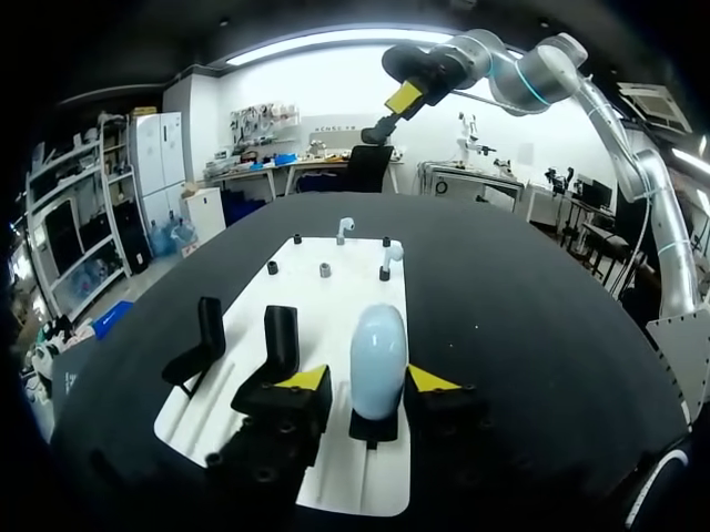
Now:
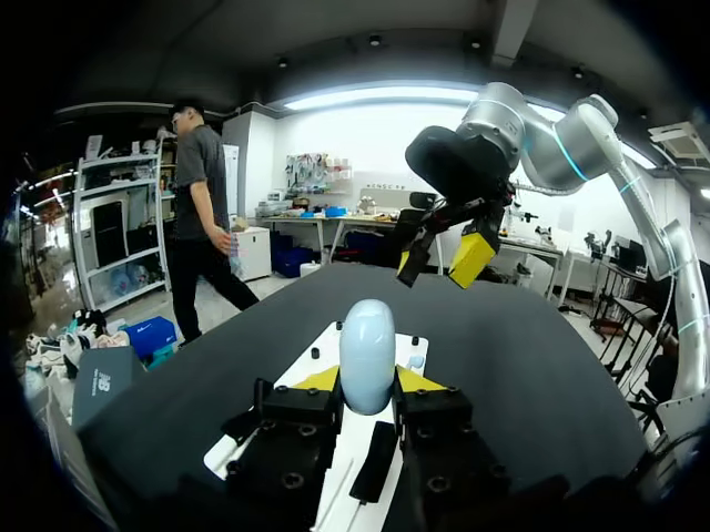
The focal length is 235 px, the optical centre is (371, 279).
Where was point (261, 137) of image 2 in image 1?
[203, 99]
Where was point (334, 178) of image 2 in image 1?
[281, 127]
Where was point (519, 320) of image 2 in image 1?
[494, 229]
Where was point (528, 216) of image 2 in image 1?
[486, 149]
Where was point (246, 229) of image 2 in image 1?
[196, 193]
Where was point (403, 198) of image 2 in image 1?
[354, 138]
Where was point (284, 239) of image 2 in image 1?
[236, 196]
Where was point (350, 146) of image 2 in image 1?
[296, 93]
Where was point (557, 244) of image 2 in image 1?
[517, 176]
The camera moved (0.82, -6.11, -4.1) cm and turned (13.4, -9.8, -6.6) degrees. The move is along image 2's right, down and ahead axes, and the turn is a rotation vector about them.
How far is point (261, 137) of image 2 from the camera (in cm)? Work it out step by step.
Same point in image 1: (203, 99)
Lens distortion: too large to triangulate
Depth by eye ≈ 298.7 cm
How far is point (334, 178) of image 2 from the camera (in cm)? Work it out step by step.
Same point in image 1: (281, 127)
Lens distortion: too large to triangulate
Depth by eye ≈ 313.9 cm
